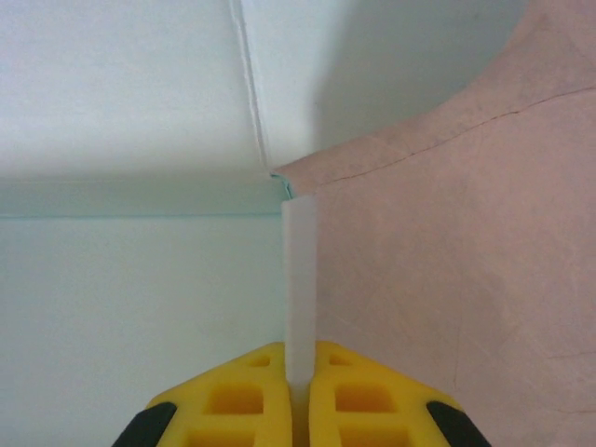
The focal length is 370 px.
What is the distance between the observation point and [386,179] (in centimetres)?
11.9

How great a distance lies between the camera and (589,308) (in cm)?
10.2

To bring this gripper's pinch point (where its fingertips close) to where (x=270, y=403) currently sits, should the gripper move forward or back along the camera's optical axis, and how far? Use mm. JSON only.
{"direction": "back", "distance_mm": 29}

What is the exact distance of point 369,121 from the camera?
0.112 meters

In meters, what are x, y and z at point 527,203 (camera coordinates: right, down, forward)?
(0.068, -0.006, 0.106)

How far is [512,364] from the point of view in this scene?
10.9 cm

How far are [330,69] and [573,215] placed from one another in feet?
0.265

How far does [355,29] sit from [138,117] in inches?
2.77

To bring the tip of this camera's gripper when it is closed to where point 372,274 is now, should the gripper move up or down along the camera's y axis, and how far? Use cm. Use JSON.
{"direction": "up", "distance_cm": 1.9}

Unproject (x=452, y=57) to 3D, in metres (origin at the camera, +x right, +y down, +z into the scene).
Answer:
(0.045, -0.048, 0.104)

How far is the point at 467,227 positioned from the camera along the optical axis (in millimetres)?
111

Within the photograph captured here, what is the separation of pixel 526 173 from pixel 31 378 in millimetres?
176

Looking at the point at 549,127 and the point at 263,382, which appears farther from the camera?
the point at 549,127

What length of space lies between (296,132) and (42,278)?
101mm

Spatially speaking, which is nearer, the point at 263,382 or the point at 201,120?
the point at 263,382

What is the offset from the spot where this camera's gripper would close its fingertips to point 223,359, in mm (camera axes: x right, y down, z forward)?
(-24, 8, 23)

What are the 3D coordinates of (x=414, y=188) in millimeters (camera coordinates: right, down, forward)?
(38, -12, 116)

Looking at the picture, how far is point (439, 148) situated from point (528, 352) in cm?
6.6

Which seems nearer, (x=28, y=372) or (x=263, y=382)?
(x=263, y=382)

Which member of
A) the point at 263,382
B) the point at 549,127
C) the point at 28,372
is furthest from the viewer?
the point at 28,372

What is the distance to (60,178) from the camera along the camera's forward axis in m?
0.120

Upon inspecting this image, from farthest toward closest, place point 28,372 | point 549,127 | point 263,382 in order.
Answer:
point 28,372, point 549,127, point 263,382

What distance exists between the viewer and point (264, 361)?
0.265ft

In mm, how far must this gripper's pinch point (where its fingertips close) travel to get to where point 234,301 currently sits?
31

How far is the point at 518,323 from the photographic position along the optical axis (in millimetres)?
108

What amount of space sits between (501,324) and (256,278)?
0.247 ft

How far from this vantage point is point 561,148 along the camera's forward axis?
0.103 metres
